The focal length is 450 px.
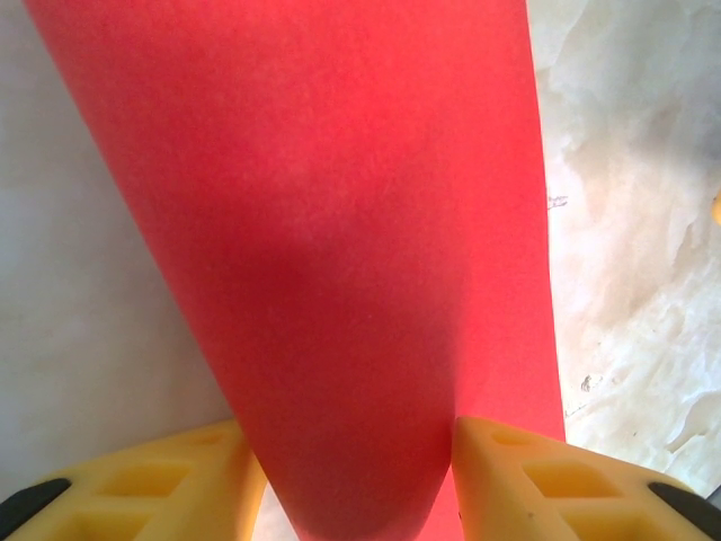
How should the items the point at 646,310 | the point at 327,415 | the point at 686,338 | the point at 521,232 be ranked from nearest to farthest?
the point at 327,415, the point at 521,232, the point at 646,310, the point at 686,338

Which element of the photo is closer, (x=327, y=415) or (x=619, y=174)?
(x=327, y=415)

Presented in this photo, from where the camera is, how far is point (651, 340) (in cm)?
15.7

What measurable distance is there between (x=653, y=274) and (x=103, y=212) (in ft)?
0.516

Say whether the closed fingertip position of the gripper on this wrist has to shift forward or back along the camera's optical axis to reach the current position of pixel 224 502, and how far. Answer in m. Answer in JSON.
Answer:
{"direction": "back", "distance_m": 0.023}

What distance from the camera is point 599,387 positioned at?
150mm

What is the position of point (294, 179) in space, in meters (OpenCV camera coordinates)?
(-0.009, -0.014, 0.067)

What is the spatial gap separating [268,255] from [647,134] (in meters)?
0.113

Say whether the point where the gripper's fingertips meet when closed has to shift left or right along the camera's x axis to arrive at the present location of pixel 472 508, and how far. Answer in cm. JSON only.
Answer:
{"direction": "right", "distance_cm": 2.1}

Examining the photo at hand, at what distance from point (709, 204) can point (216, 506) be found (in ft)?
0.563

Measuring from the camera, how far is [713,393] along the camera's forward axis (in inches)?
7.80

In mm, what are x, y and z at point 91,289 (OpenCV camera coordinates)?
(-41, 2, 69)

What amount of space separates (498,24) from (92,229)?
0.080 metres

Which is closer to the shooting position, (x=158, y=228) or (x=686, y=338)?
(x=158, y=228)

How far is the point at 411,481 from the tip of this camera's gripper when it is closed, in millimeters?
15

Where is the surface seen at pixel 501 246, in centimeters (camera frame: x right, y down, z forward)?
(3.3, -0.6, 10.0)

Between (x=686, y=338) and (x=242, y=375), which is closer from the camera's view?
(x=242, y=375)

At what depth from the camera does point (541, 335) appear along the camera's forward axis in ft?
0.397

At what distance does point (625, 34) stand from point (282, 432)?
0.119 meters

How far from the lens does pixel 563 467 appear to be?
70mm

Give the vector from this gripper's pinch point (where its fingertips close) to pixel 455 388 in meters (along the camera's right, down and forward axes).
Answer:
(0.022, -0.009, 0.004)

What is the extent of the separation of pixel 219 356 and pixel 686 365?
0.189m

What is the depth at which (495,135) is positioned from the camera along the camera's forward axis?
0.090 metres

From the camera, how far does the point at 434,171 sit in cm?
8.2

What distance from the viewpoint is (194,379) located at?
0.268 ft

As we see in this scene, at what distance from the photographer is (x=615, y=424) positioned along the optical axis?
0.538ft

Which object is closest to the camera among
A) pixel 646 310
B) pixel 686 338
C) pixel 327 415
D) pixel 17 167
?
pixel 17 167
